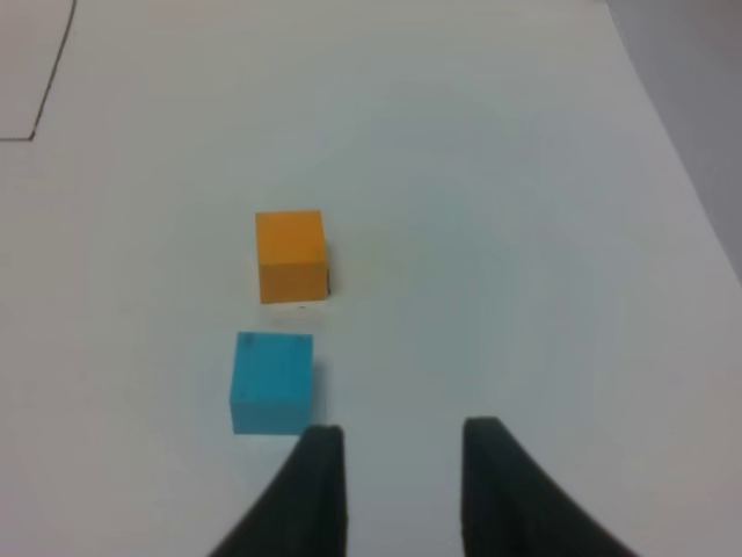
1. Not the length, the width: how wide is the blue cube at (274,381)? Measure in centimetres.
4.0
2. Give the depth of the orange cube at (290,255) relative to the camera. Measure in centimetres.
40.4
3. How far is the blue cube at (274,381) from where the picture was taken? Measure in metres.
0.358
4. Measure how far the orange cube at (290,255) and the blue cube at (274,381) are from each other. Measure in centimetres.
8.1
